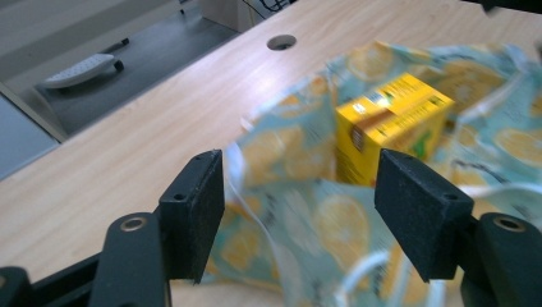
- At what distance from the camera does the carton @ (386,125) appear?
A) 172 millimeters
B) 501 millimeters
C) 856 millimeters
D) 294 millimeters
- A
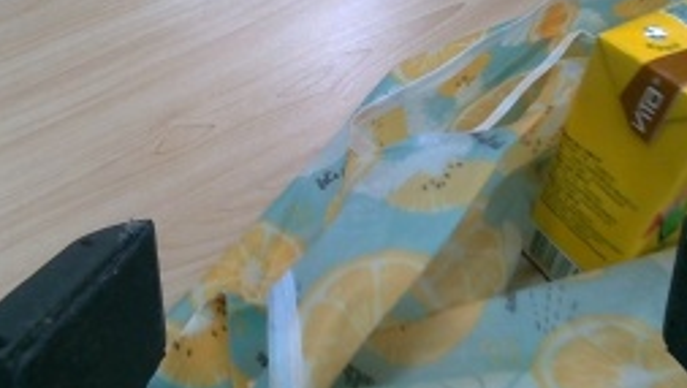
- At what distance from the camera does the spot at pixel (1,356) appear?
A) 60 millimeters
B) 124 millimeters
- A
